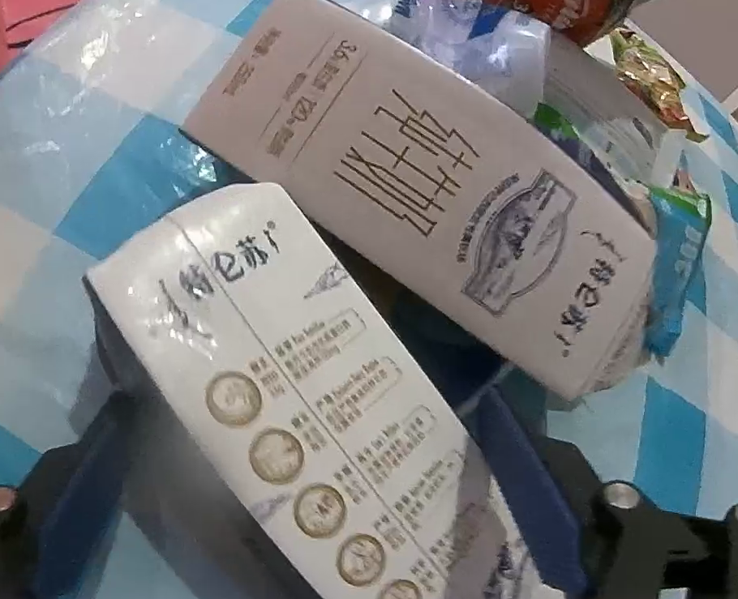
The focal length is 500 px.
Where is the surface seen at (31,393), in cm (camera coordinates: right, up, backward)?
(-8.7, -2.7, -10.7)

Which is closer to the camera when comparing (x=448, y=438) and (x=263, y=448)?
(x=263, y=448)

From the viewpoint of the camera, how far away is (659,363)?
20.1 centimetres

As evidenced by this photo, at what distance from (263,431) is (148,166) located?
3.99 inches

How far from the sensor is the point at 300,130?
0.116 meters

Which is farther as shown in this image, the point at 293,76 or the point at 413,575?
the point at 293,76

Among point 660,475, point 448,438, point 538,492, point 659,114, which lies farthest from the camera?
point 659,114

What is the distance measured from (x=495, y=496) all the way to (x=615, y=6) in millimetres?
210

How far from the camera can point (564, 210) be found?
11.8 centimetres

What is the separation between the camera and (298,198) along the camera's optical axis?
117 mm

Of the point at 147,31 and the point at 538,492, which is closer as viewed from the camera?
the point at 538,492

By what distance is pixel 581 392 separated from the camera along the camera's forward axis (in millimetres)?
122

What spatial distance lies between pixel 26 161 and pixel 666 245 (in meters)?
0.228

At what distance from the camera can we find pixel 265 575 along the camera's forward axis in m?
0.115

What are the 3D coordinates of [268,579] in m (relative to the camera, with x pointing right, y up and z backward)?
(-0.024, -0.074, -0.114)

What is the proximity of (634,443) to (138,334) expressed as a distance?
18.7 centimetres

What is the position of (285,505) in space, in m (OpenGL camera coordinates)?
(-0.014, -0.037, -0.083)

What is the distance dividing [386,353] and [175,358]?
0.043 metres

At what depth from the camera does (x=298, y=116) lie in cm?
11.6

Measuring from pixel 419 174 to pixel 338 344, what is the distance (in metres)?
0.046

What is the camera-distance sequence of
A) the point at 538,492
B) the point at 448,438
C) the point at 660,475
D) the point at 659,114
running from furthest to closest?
the point at 659,114
the point at 660,475
the point at 448,438
the point at 538,492

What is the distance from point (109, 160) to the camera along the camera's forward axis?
138 mm

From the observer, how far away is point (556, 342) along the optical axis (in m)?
0.119
